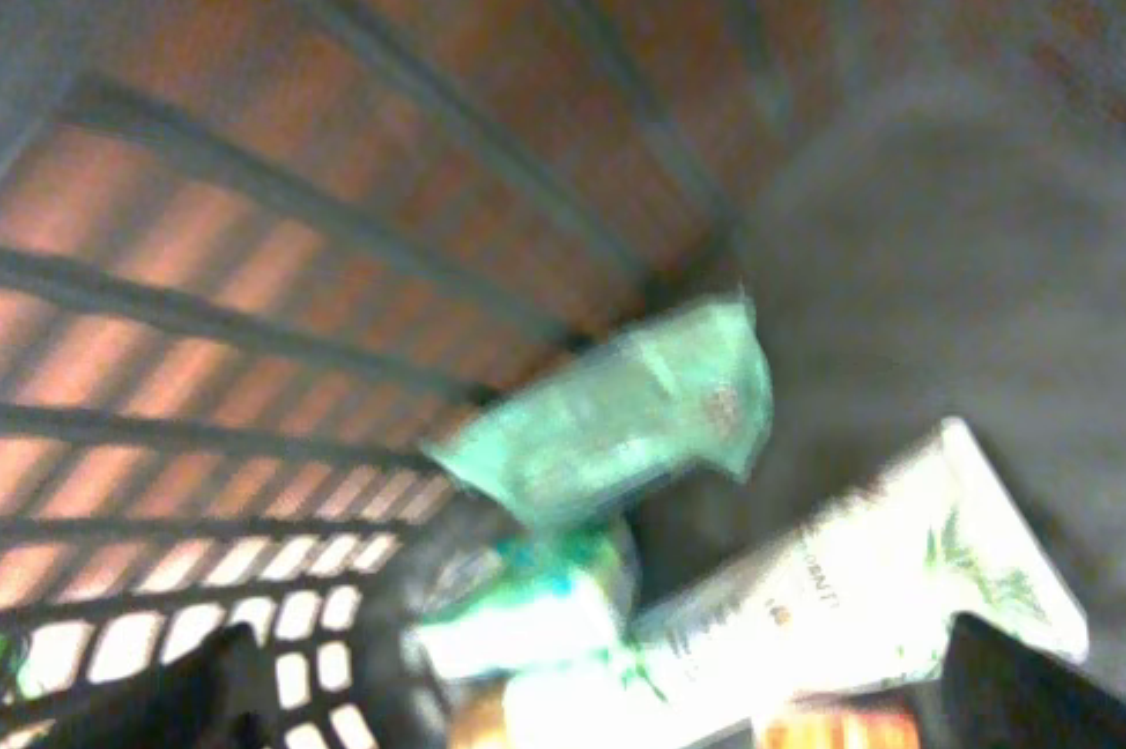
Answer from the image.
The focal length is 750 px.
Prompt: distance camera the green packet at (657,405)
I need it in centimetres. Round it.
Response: Around 25cm.

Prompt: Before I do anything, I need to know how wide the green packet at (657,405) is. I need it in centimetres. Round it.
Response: Around 5cm across.

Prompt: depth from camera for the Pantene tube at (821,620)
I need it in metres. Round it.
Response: 0.26m.

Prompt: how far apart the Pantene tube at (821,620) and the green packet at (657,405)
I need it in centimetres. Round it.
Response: Approximately 9cm.

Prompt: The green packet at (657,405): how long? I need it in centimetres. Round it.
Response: Somewhere around 12cm.

